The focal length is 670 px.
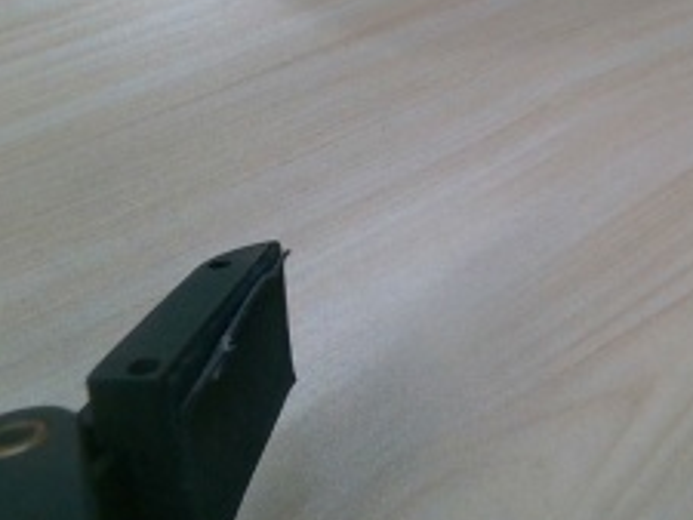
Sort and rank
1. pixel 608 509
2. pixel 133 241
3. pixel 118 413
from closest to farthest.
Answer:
pixel 118 413 → pixel 608 509 → pixel 133 241

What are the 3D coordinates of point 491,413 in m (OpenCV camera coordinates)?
(0.031, 0.033, 0.141)

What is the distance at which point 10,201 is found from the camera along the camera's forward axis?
0.511 feet

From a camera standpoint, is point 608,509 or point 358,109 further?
point 358,109

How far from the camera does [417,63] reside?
18.5 cm

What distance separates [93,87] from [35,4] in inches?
1.25

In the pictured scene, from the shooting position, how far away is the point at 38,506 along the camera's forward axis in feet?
0.199

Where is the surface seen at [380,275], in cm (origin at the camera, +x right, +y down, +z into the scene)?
(0.8, 0.3, 15.4)

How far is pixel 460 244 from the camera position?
15.9 centimetres

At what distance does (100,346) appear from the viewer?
143mm

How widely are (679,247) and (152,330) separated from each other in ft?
0.455

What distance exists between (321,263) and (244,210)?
2.2cm

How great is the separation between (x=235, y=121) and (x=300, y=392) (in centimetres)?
7.1

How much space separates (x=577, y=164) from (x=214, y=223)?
0.095 m

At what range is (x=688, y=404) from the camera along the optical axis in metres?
0.144

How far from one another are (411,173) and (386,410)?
0.199 feet

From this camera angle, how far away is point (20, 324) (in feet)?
0.471

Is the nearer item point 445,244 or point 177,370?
point 177,370

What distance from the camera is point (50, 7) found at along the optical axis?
182 millimetres

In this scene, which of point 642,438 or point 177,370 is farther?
point 642,438

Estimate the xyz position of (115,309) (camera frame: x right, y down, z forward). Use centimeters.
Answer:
(-4.7, 1.0, 14.6)

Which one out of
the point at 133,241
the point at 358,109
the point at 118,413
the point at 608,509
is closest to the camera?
the point at 118,413

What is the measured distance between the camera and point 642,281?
158mm
